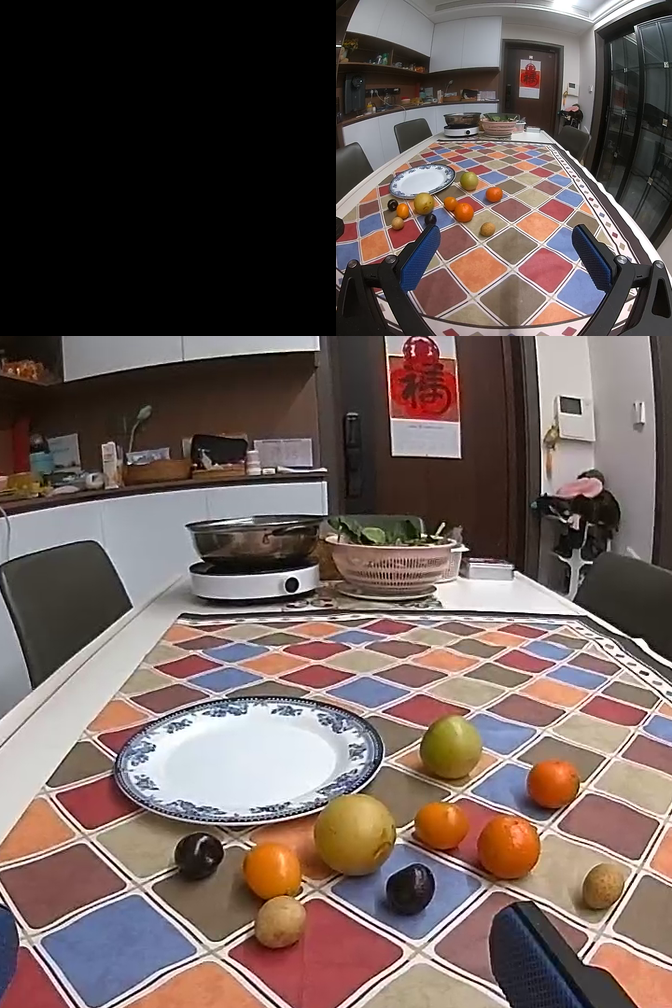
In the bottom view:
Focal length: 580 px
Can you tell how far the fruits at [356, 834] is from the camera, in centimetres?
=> 31.8 centimetres
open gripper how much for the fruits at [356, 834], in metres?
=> 0.046 metres
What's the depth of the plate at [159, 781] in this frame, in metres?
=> 0.445 metres
